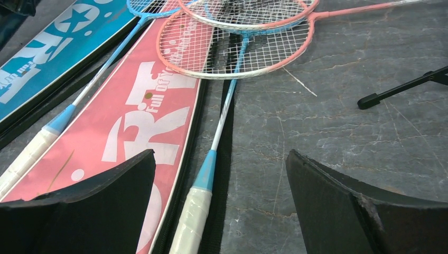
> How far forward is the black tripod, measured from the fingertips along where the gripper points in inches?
around 4.6 in
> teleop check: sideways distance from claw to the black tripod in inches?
right by 9.1 in
